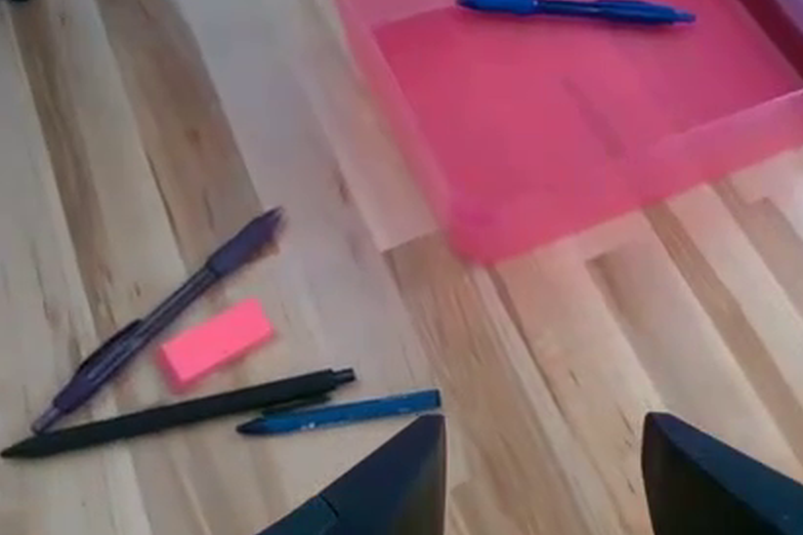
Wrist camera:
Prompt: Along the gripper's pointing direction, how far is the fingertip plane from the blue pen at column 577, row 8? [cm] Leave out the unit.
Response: 32.1

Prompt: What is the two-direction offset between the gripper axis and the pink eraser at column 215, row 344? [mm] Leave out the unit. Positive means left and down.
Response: (134, 49)

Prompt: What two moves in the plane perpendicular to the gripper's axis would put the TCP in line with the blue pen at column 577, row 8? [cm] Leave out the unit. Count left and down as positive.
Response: (-4.0, -10.3)

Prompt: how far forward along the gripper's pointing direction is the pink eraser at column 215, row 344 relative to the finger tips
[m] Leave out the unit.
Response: 0.167

